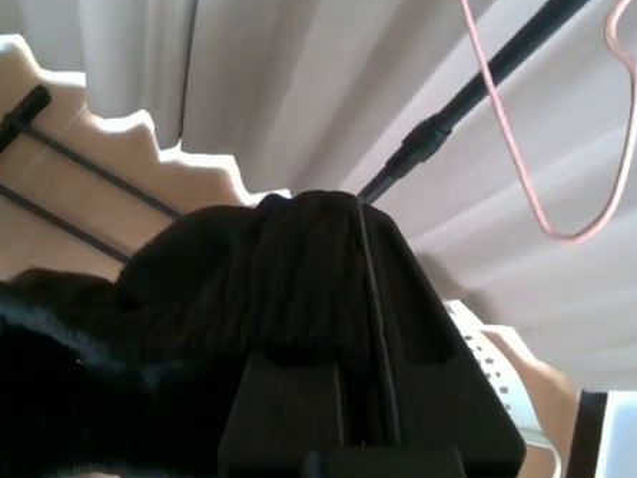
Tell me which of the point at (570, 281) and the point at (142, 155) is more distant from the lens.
The point at (142, 155).
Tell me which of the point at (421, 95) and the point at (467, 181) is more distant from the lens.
The point at (467, 181).
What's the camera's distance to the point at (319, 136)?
103.0 cm.
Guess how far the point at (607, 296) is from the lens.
100.3 cm.
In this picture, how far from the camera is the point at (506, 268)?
106.8 cm.
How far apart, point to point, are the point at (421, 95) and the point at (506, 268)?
51.4 cm.
